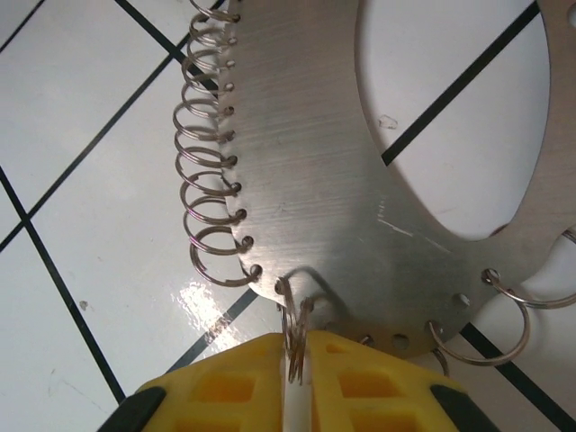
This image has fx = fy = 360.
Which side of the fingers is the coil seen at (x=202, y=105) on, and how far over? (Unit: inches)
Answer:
Left by 1.4 inches
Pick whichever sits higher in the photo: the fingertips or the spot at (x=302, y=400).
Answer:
The fingertips
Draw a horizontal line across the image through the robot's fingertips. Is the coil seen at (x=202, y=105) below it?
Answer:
No
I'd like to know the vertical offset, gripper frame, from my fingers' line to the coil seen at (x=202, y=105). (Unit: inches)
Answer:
Up by 2.0 inches
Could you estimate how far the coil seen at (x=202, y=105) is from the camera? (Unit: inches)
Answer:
5.5 inches
